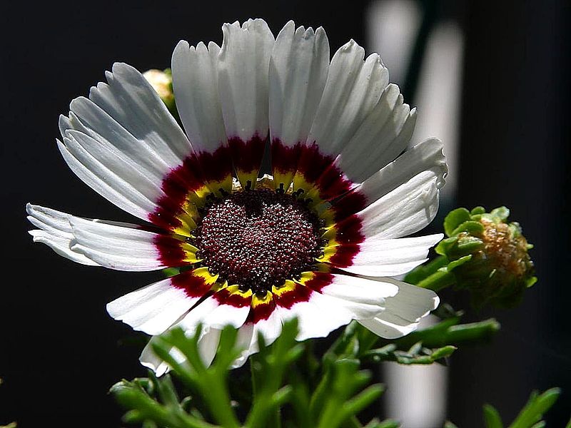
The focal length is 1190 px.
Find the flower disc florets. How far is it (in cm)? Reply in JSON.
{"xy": [258, 239], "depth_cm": 18.4}
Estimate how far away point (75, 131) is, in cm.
16.3
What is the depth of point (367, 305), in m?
0.15
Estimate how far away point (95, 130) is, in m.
0.17
